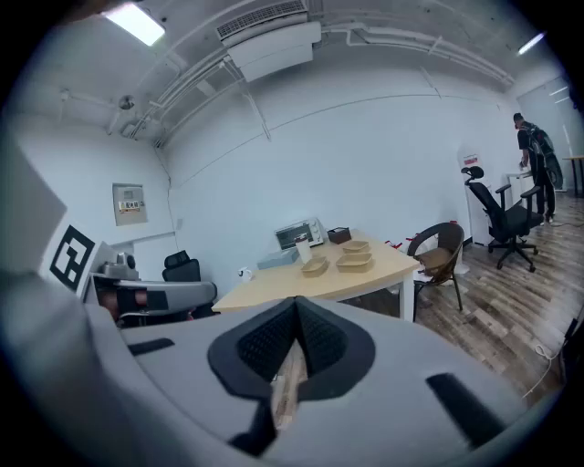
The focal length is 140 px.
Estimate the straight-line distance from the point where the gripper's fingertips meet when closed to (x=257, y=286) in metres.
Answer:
0.744

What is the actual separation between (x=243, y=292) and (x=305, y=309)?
78.2 cm

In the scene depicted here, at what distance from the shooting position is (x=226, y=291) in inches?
70.66

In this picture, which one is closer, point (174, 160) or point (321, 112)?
point (321, 112)

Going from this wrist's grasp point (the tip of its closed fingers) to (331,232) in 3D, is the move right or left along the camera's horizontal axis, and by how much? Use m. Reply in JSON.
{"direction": "right", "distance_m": 0.357}

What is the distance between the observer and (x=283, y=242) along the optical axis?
4.213 feet

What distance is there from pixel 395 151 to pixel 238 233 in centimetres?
209.5

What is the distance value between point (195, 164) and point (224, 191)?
2.420ft

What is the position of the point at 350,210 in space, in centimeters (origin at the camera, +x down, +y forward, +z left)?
(-20.2, 138.7, -61.3)

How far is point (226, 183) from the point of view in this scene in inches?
63.07

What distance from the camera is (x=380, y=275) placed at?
1.530 feet

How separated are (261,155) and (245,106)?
2.776ft

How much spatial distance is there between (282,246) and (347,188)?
0.903 meters

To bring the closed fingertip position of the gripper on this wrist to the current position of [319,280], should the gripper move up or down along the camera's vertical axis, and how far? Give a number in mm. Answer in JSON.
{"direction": "down", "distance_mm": 187}

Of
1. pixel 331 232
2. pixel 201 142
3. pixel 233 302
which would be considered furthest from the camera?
pixel 201 142

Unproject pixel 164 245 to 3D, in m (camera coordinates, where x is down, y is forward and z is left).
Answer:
(0.240, 1.558, 1.855)

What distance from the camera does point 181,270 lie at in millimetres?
1450

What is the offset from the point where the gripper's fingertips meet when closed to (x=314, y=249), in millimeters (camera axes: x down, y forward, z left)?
(120, 1054, -190)

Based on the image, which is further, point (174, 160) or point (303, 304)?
point (174, 160)

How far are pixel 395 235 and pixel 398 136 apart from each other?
1.163 meters

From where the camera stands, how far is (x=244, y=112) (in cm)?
145.7

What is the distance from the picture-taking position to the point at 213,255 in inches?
69.36

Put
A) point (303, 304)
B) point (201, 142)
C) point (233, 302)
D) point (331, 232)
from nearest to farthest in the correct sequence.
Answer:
point (303, 304), point (233, 302), point (331, 232), point (201, 142)

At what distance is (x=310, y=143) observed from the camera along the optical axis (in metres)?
1.372

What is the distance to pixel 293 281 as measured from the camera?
69.7 cm

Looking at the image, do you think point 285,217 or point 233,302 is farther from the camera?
point 285,217

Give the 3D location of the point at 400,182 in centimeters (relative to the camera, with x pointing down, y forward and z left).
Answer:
(-51.2, 125.2, -118.1)
